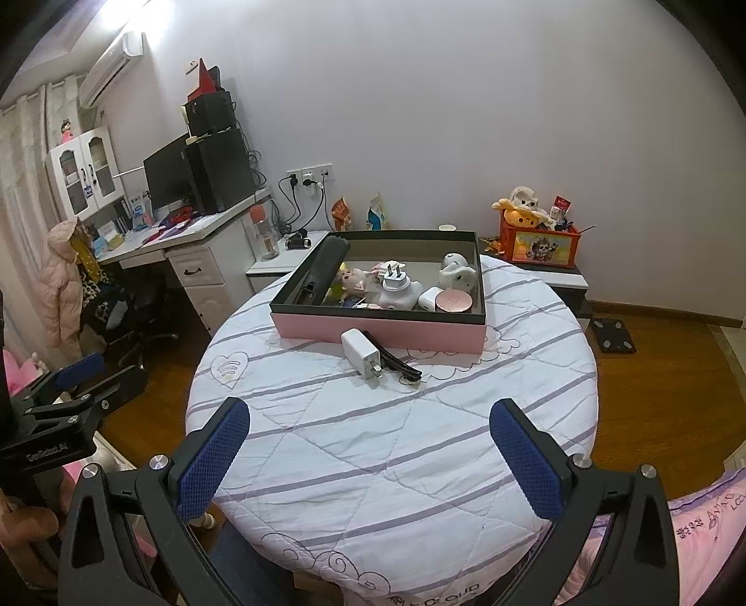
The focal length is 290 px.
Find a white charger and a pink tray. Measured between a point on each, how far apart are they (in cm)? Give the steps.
White charger: at (362, 351), depth ≈ 31.6 cm
Pink tray: at (383, 332), depth ≈ 34.7 cm
Offset in the image plane ≈ 3.0 cm
Depth offset = 34.7 - 31.6 = 3.1 cm
Distance = √(offset in the image plane² + depth offset²) = √(3.0² + 3.1²) = 4.3 cm
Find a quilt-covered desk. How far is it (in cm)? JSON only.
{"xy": [397, 466], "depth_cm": 23.7}
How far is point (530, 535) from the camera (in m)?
0.16
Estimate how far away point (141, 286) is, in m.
1.42
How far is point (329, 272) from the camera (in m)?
0.41
